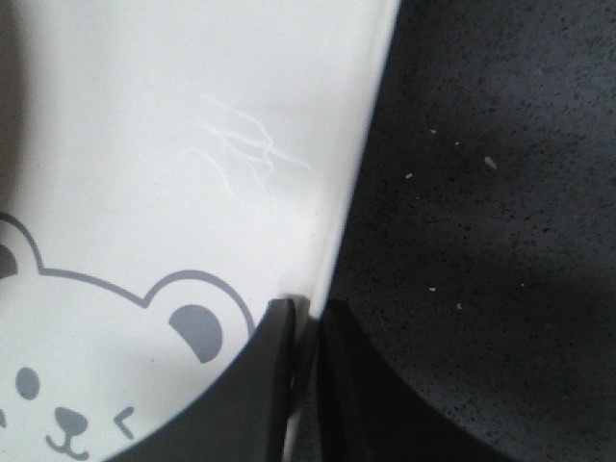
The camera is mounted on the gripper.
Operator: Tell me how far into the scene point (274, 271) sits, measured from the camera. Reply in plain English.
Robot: Depth: 0.13 metres.
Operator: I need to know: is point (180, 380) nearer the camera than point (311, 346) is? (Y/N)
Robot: N
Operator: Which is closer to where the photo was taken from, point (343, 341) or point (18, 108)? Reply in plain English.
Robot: Should be point (343, 341).
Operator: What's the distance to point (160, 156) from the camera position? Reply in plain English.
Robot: Around 0.13 metres.
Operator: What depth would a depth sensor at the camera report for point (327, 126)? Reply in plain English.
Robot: Maybe 0.13 metres.
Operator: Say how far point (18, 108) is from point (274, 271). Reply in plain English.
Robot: Roughly 0.09 metres in a straight line.
